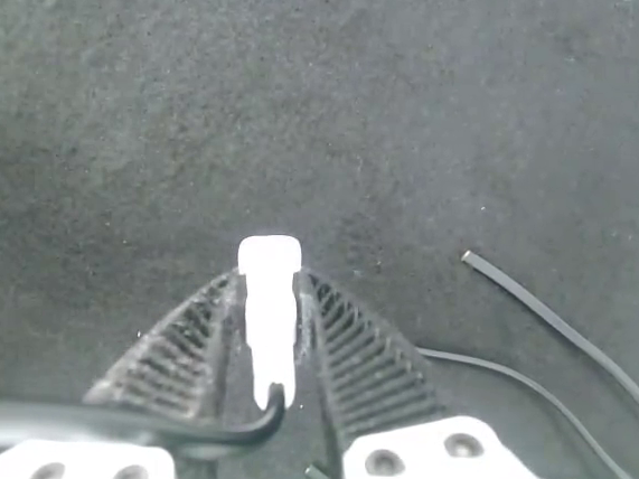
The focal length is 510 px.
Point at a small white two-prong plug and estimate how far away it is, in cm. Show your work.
Position in the image: (270, 315)
Edge pixels: (245, 322), (295, 322)
Apparent size = 295 − 245 = 50 px
Actual size ≈ 1.3 cm
Distance = focal length × actual size / apparent size = 510 × 1.3 / 50 = 13.3 cm
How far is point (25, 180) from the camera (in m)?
0.172
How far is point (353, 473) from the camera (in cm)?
7.4
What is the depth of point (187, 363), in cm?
9.7
